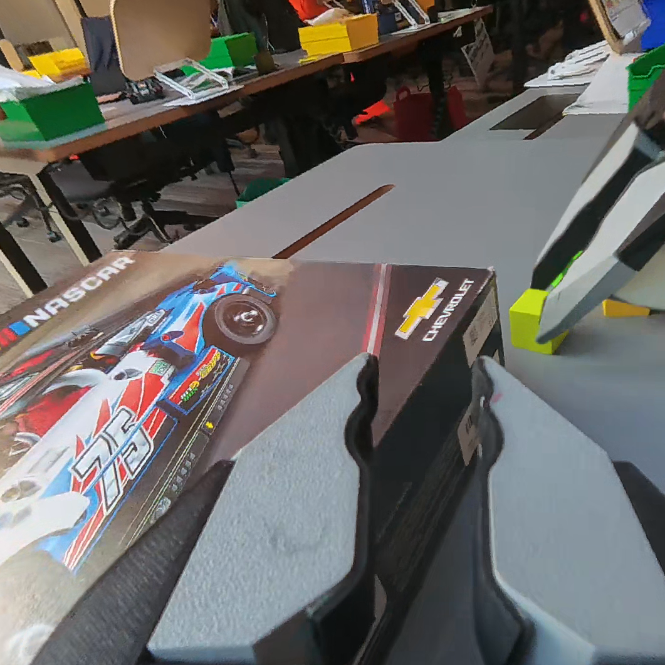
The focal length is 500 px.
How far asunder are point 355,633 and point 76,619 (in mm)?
37

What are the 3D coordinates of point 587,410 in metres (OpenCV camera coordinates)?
(0.126, 0.039, 0.228)

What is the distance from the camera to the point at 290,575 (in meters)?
0.071

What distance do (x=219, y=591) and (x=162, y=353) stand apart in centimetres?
18.5

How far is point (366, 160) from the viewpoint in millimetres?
720

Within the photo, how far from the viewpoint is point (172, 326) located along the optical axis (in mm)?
263

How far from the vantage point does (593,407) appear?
9.03 inches

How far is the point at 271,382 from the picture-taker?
0.200 metres

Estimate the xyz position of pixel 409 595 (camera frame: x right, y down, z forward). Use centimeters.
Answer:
(2.8, 9.8, 17.3)

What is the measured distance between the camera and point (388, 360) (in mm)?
188

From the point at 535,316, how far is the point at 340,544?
227mm

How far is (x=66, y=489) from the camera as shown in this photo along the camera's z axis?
18.2 cm

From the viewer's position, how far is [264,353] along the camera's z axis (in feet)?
0.722

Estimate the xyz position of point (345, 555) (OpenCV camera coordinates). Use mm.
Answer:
(2, 34, 72)

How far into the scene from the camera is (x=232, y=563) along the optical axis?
0.243ft

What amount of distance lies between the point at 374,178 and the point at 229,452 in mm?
523
